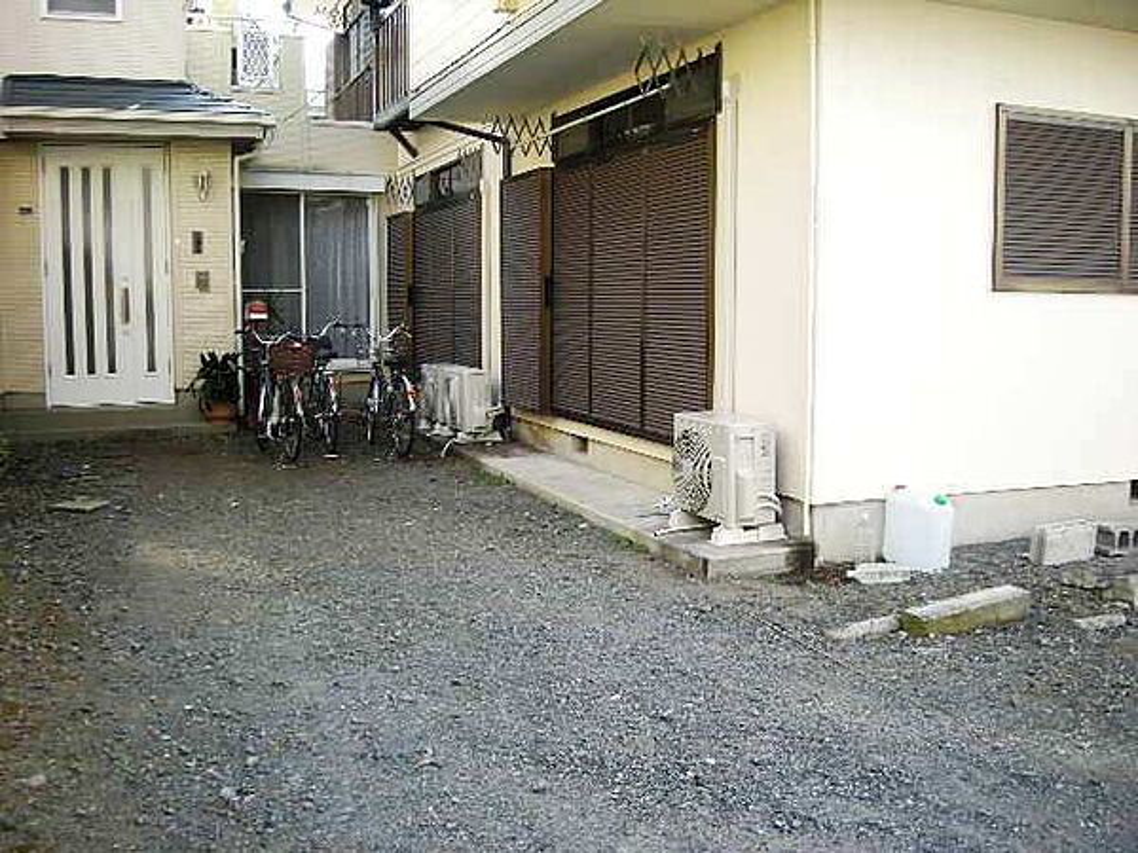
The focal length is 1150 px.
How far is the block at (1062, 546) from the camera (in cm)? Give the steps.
Edges: (1028, 547), (1096, 539)
Physical span: about 35.4 cm
Span in pixels = sqrt((1096 - 1028)^2 + (547 - 539)^2) = 68 px
Depth = focal length * physical span / span in pixels = 1150 * 35.4 / 68 = 598.7 cm
